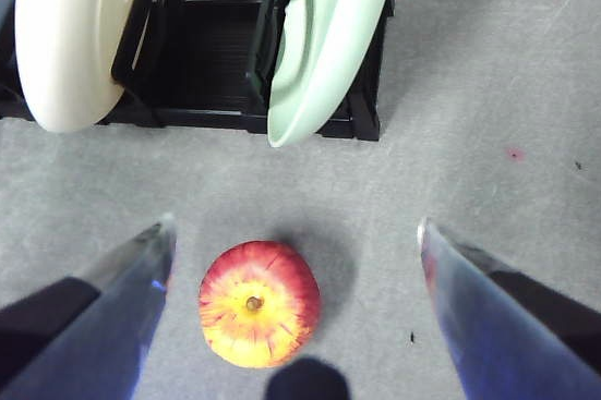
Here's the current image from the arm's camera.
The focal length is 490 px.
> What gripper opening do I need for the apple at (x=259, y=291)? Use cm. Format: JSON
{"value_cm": 7.0}
